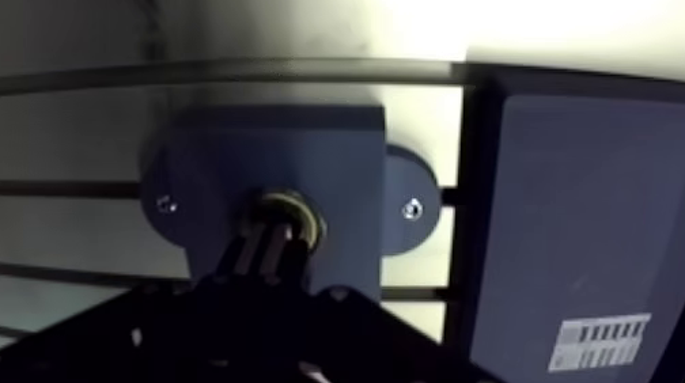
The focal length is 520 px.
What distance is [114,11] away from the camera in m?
0.17

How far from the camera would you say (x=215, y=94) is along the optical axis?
0.612ft

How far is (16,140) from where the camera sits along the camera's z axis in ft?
0.65

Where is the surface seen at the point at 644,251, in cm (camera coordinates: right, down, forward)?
(13.5, 2.7, 20.4)

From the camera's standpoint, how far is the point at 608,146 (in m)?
0.18

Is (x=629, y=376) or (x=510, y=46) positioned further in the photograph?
(x=629, y=376)

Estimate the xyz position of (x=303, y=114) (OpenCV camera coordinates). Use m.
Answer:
(-0.013, -0.026, 0.178)

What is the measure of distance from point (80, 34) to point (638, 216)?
238 mm

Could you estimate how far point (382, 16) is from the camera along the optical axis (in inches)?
6.71

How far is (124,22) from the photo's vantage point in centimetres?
17.4

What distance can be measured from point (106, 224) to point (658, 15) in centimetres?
24.5

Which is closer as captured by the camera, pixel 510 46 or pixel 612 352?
pixel 510 46

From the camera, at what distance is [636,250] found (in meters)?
0.20

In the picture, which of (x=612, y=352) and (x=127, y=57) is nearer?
(x=127, y=57)

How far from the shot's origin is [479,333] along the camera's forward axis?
228 millimetres

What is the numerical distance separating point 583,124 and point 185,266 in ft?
0.58

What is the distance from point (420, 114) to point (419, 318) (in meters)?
0.10

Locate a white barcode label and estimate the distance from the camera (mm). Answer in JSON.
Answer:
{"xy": [600, 341], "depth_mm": 230}
